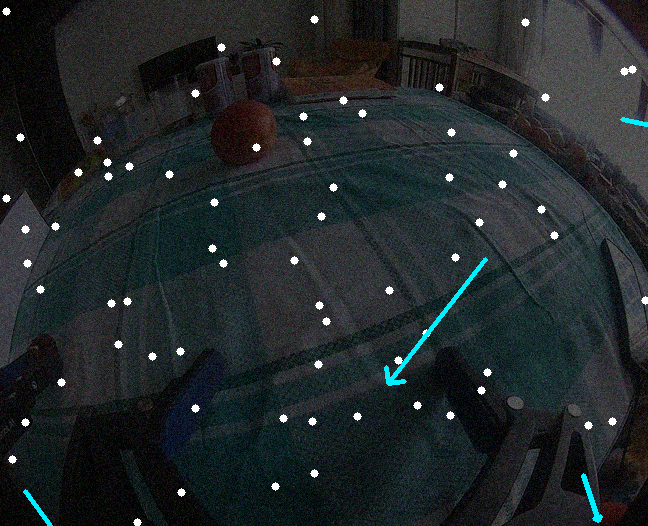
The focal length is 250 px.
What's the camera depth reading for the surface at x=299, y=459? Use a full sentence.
In this image, the depth of the surface at x=299, y=459 is roughly 0.083 meters.
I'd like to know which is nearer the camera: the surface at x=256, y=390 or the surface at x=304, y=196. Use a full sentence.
Between the surface at x=304, y=196 and the surface at x=256, y=390, the nearer to the camera turns out to be the surface at x=256, y=390.
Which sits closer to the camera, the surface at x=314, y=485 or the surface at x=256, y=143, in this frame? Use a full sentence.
Of the two, the surface at x=314, y=485 and the surface at x=256, y=143, the one nearest the camera is the surface at x=314, y=485.
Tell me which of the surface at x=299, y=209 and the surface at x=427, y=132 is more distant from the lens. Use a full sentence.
Of the pair the surface at x=299, y=209 and the surface at x=427, y=132, the one farther out is the surface at x=427, y=132.
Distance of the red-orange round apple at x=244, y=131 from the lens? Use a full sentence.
The z-distance from the camera to the red-orange round apple at x=244, y=131 is 0.184 meters.
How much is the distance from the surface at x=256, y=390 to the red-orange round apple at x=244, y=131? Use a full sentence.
The distance from the surface at x=256, y=390 to the red-orange round apple at x=244, y=131 is 0.203 meters.
